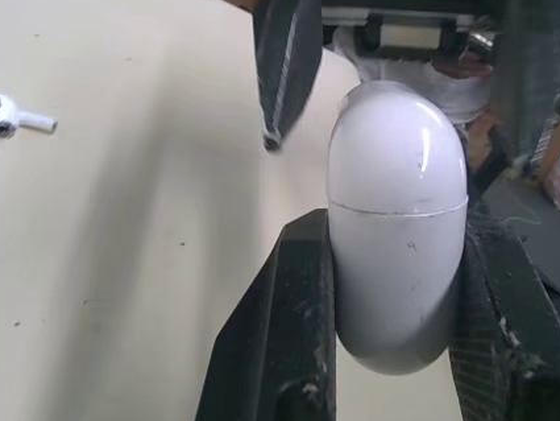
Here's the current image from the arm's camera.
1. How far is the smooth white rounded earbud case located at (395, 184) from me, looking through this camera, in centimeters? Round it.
Approximately 7 centimeters
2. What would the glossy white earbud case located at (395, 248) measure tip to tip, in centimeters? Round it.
Approximately 4 centimeters
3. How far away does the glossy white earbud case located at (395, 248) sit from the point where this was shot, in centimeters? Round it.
Approximately 7 centimeters
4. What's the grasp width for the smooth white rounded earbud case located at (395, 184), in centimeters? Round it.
Approximately 2 centimeters
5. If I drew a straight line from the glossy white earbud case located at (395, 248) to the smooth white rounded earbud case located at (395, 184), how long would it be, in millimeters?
Approximately 9 millimeters
